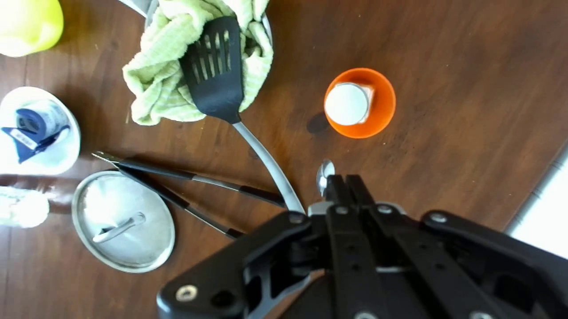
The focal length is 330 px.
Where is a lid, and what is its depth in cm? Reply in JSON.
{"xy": [124, 221], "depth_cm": 55.9}
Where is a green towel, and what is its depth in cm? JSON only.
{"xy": [155, 88], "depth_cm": 37.0}
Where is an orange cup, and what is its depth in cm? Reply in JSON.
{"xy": [384, 106], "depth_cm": 36.6}
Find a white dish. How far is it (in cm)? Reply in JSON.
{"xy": [67, 146], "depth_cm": 51.1}
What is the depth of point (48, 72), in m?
0.512
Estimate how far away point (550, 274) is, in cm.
9.2
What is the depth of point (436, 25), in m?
0.400
